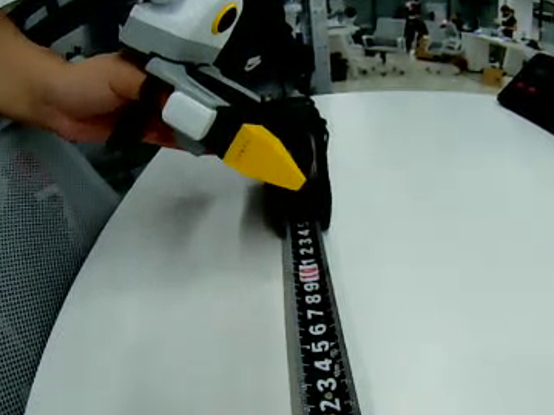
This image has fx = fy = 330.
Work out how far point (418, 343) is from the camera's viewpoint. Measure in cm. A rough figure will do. ~14 centimetres
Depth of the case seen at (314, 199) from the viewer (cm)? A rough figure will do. ~22 centimetres
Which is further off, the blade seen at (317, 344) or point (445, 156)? point (445, 156)
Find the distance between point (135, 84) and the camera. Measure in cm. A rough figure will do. ~20 centimetres
